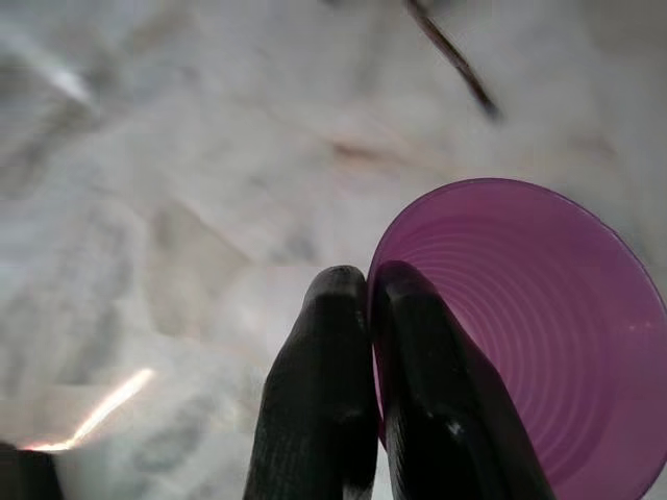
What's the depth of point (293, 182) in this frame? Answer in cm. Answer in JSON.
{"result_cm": 96.8}
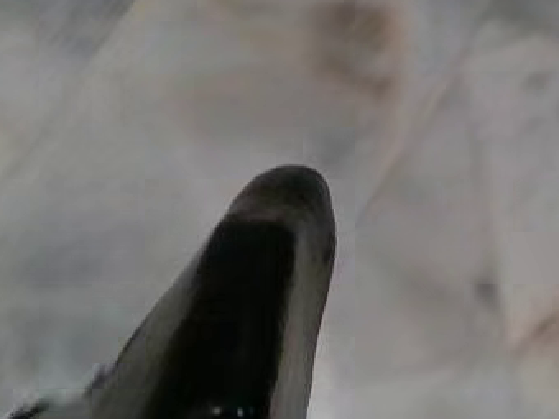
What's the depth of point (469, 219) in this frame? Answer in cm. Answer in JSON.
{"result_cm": 69.0}
